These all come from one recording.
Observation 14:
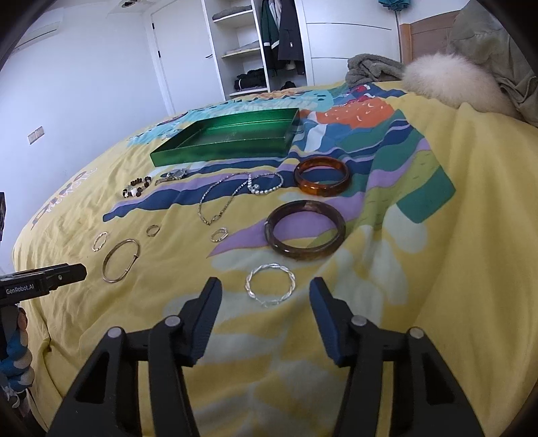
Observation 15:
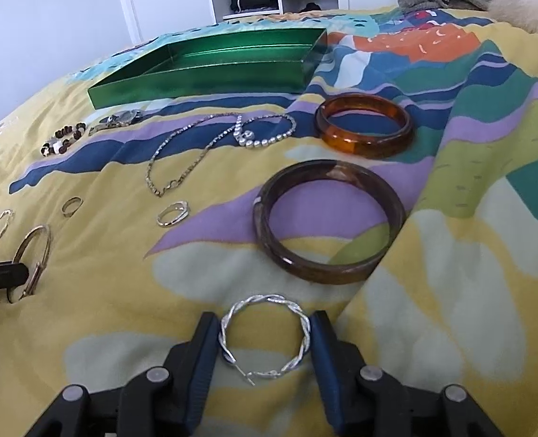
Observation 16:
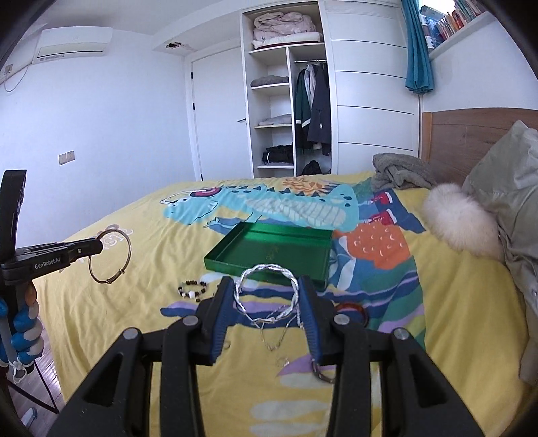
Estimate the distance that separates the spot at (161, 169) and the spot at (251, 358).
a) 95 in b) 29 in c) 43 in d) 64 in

a

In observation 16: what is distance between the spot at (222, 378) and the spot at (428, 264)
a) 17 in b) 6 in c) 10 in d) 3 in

a

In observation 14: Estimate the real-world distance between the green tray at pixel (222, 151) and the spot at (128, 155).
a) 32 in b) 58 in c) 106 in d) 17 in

d

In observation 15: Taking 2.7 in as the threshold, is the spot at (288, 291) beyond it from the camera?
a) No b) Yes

b

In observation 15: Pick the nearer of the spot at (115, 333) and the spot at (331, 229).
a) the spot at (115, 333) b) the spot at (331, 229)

a

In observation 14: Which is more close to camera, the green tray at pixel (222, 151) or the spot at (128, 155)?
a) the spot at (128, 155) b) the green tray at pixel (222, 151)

b

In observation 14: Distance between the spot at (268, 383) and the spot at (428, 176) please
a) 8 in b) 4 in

a

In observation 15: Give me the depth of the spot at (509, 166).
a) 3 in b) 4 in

b

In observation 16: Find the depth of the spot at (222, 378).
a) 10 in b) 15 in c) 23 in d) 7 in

a

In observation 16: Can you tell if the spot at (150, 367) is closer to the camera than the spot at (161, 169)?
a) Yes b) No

a

